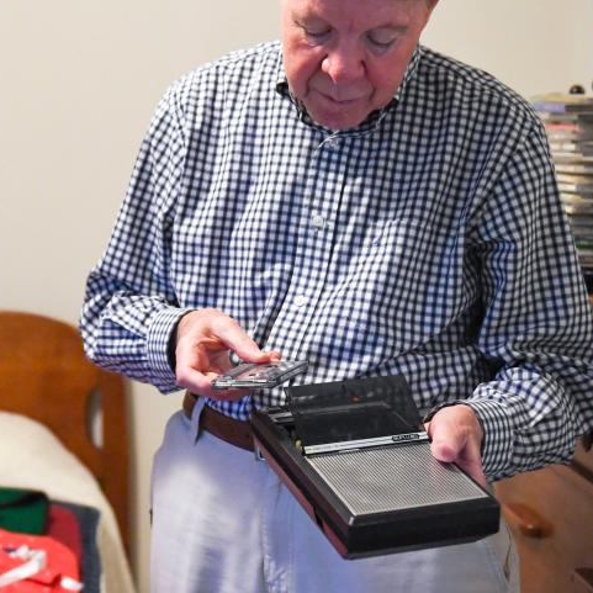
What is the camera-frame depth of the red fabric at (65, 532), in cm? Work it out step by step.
Edges: (50, 504), (78, 556)
Physical size across the line of sight: about 12.5 cm
Apparent size = sqrt((78 - 50)^2 + (556 - 504)^2) = 59 px
Focal length: about 1010 px
Depth = focal length * physical size / apparent size = 1010 * 12.5 / 59 = 214.0 cm
